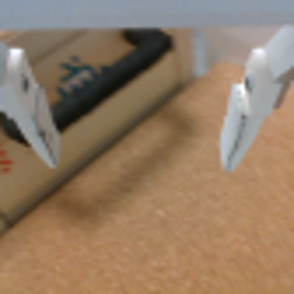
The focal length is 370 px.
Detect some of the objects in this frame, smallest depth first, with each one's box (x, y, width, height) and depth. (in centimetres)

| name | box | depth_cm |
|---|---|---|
| black plastic handle | [4, 28, 168, 116] | 43.8 |
| cardboard box | [0, 32, 192, 196] | 48.2 |

